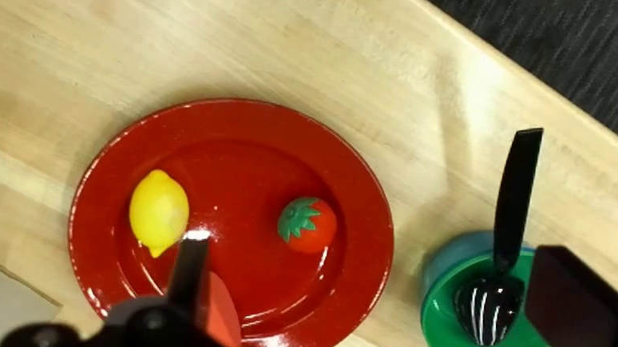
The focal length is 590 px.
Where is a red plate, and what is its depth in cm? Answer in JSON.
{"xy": [247, 167], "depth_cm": 45.3}
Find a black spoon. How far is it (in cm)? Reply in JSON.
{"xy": [489, 306], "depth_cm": 47.0}
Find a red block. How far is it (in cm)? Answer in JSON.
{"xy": [223, 314], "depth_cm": 47.0}
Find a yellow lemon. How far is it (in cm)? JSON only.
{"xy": [160, 213], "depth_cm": 43.5}
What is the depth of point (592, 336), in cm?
13.1
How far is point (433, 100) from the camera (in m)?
0.432
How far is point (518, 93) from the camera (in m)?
0.429
